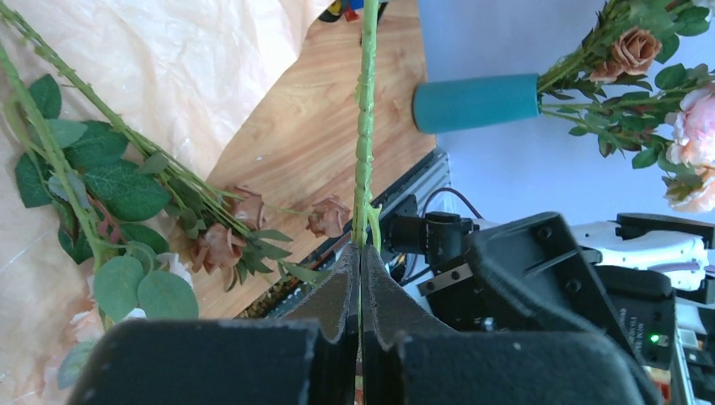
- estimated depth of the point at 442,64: 0.741 m
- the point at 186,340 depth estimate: 0.032 m
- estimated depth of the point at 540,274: 0.174 m
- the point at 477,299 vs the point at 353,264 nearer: the point at 353,264
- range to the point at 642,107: 0.488 m
